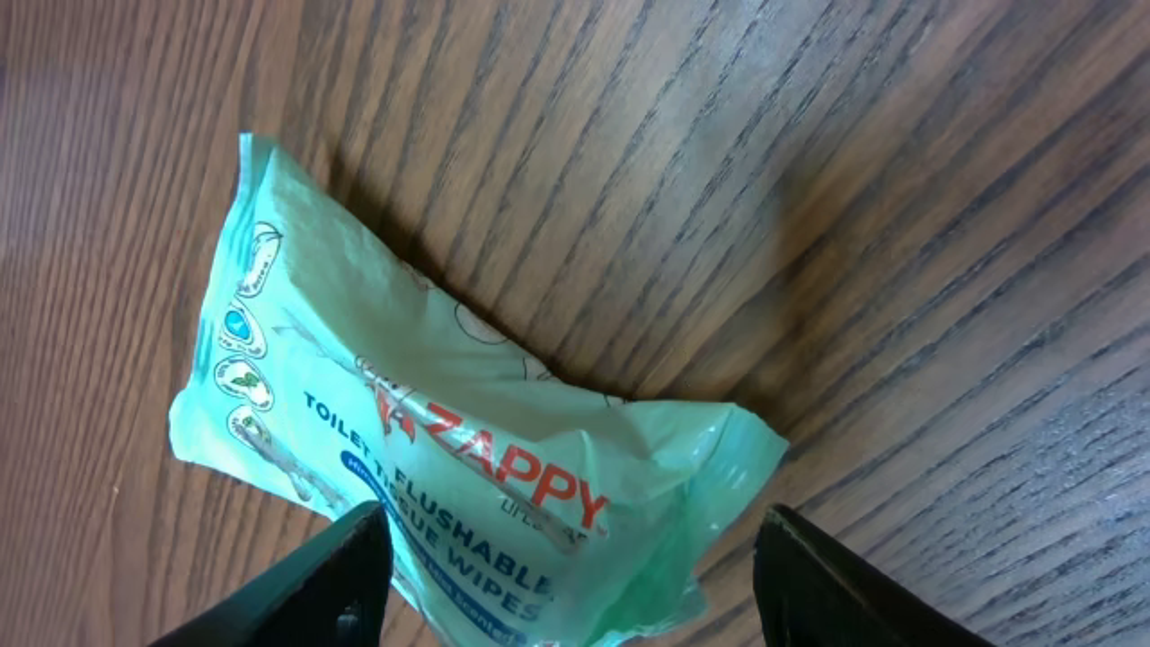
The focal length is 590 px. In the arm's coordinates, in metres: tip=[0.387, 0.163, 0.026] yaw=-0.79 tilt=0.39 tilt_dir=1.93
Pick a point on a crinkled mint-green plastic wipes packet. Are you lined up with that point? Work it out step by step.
Crinkled mint-green plastic wipes packet: at (466, 448)
Where the gripper would land: (570, 532)
Gap right in the picture ≈ -0.018 m
Gap up in the picture ≈ 0.013 m
Picture right, in the arm's axes = (cos(yaw), sin(yaw)) = (cos(-0.79), sin(-0.79)) = (0.704, -0.710)
Picture up, in the arm's axes = (-sin(yaw), cos(yaw)) = (0.710, 0.704)
Move = gap right × picture right + gap up × picture up = -0.018 × (0.704, -0.710) + 0.013 × (0.710, 0.704) = (-0.003, 0.022) m
Goal = tip + move = (0.387, 0.163) + (-0.003, 0.022) = (0.384, 0.185) m
Length of the move = √((-0.003)² + 0.022²) = 0.022 m
Lined up (within 0.02 m)? 0.022 ≥ 0.02, so no
